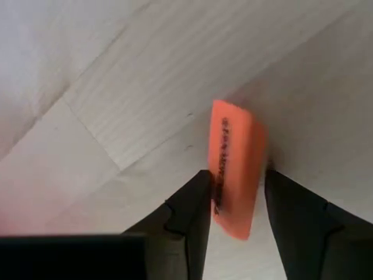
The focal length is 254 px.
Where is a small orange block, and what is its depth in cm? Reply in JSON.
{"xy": [235, 176], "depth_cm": 9.7}
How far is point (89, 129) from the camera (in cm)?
11.9
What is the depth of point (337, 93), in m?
0.09
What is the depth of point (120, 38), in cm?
10.1
